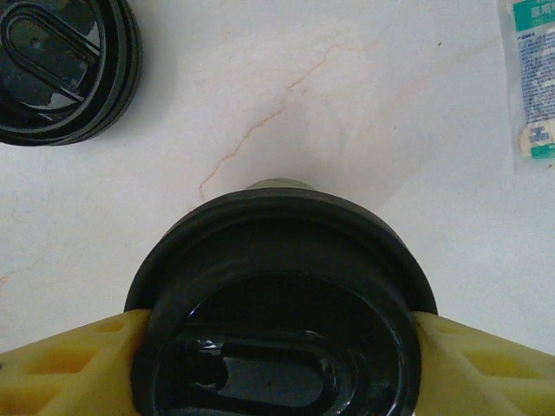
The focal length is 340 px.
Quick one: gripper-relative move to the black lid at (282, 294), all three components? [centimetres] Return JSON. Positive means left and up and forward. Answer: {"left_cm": 0.0, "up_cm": 2.0, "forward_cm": -0.9}
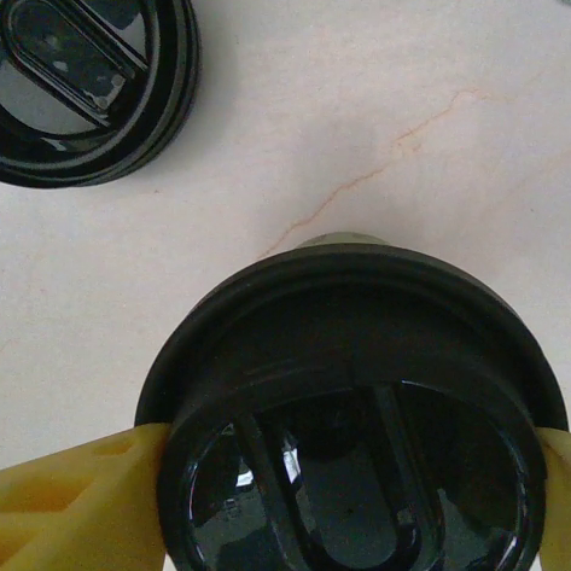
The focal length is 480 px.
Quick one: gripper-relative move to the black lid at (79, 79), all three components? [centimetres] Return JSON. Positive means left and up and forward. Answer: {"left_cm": 8.9, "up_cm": 6.2, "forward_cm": 9.5}
